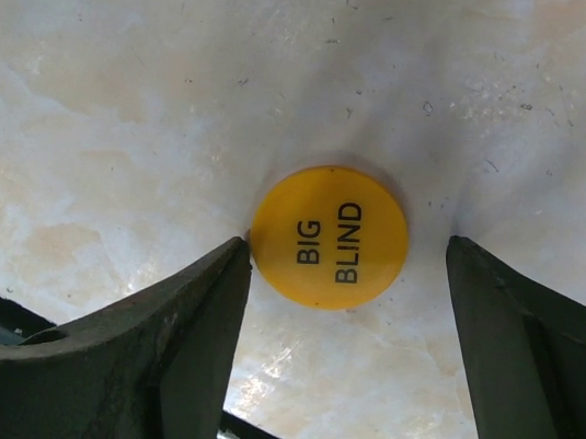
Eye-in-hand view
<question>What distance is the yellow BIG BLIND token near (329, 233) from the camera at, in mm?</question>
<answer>Somewhere near 146 millimeters.</answer>
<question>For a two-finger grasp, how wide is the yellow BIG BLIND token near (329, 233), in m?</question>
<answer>That'd be about 0.048 meters.</answer>
